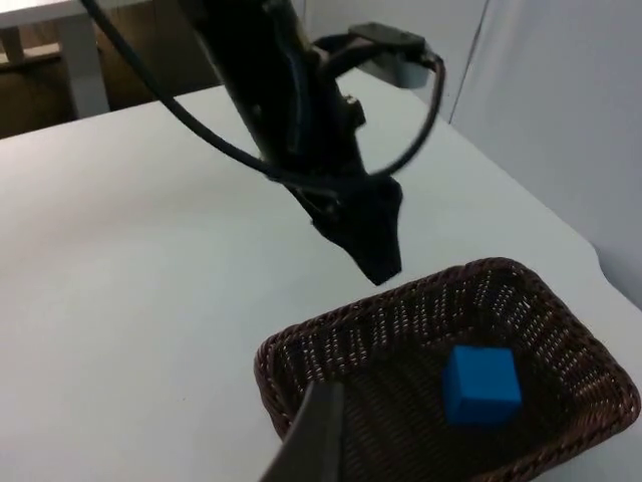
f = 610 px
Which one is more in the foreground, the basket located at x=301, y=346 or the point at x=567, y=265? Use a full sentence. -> When the basket located at x=301, y=346 and the point at x=567, y=265 are compared by distance to the camera, the closer is the basket located at x=301, y=346.
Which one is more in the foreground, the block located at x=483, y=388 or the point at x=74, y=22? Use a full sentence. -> When the block located at x=483, y=388 and the point at x=74, y=22 are compared by distance to the camera, the closer is the block located at x=483, y=388.
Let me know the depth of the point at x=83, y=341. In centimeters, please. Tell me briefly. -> The point at x=83, y=341 is at a depth of 57.4 cm.
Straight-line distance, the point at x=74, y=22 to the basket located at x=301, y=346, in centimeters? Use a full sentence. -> The point at x=74, y=22 and the basket located at x=301, y=346 sit about 82.6 cm from each other.
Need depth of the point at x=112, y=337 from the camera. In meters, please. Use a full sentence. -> Seen from the camera, the point at x=112, y=337 lies at a depth of 0.580 m.
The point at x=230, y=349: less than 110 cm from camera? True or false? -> true
